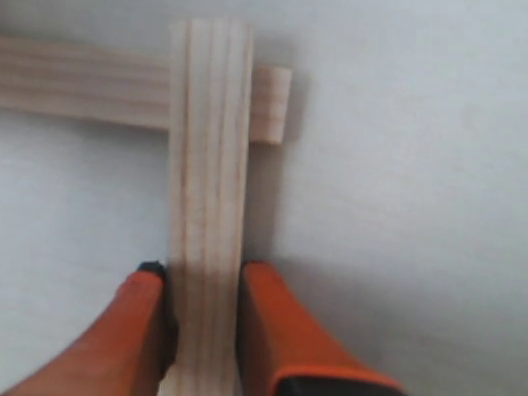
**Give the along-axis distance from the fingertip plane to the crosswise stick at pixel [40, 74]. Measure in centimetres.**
0.7 centimetres

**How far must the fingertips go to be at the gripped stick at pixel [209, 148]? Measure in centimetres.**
4.1 centimetres

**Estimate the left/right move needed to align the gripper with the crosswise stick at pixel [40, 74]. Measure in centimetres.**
left 3.6 centimetres

